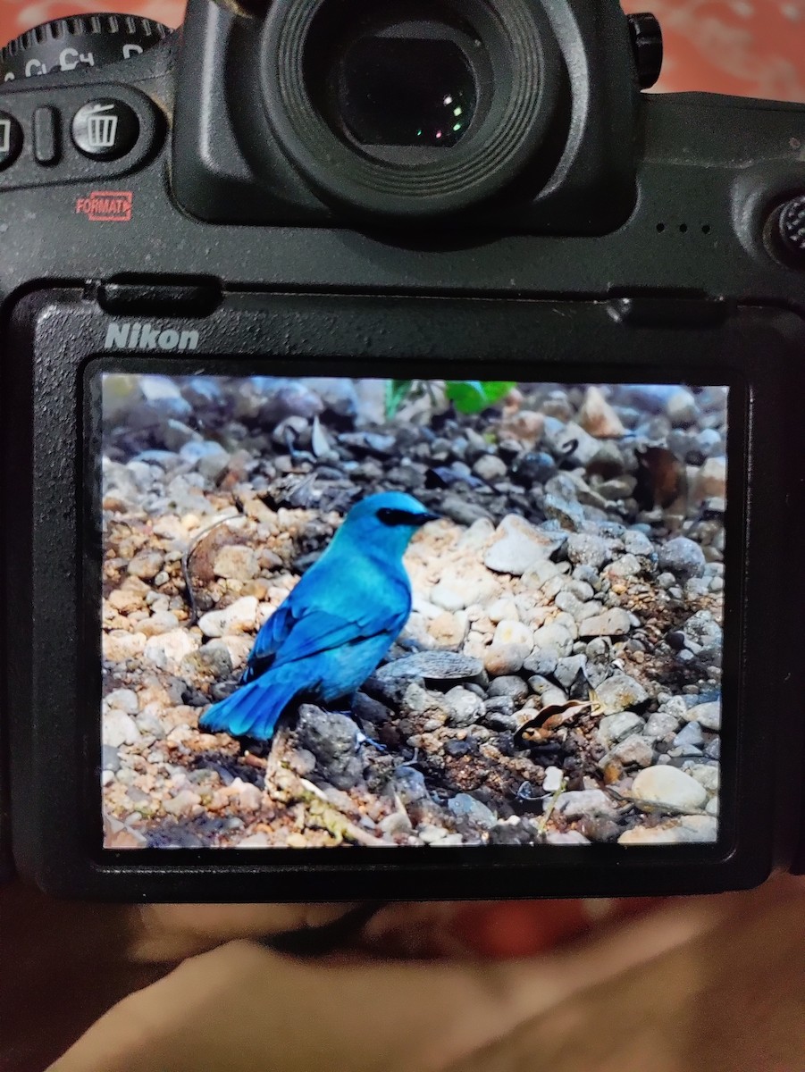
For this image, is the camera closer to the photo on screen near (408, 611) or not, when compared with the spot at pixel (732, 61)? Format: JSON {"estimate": true}
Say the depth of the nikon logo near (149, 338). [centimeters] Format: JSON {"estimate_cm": 11.4}
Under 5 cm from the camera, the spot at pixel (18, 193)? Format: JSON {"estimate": false}
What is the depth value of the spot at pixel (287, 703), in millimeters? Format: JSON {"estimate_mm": 117}
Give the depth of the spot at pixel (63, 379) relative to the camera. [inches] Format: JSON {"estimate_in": 4.5}
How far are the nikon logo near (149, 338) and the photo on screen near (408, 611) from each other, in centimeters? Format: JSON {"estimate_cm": 3.7}
